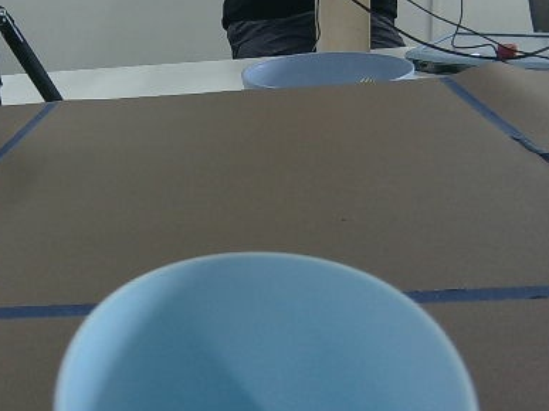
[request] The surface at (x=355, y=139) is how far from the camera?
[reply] I'd estimate 51.4 cm.
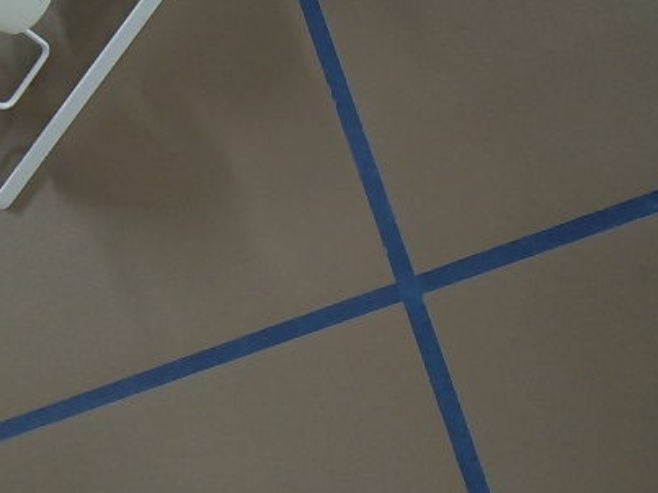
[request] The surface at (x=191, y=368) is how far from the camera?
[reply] I'd estimate 40.0 cm.
